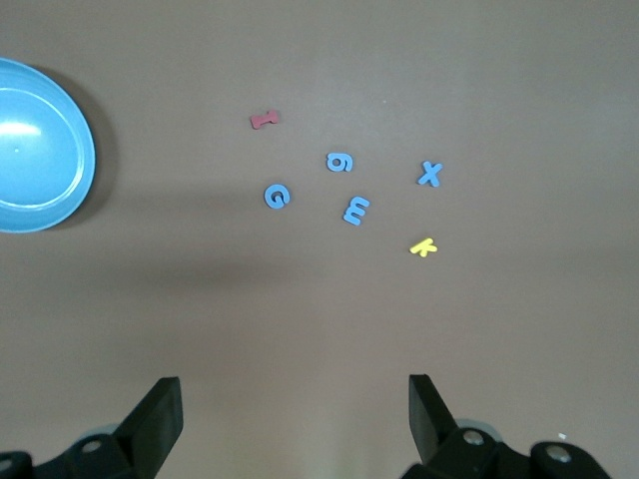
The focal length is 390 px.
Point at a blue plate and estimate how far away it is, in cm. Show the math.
Pixel: (47, 150)
Opposite edges: (47, 77), (47, 228)
Span in the image = 228 - 77 = 151 px
True span ≈ 17.5 cm
Distance = focal length * true span / span in the image = 390 * 17.5 / 151 = 45.2 cm
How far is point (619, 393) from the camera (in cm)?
63.7
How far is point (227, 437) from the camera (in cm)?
58.3
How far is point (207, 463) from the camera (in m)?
0.59
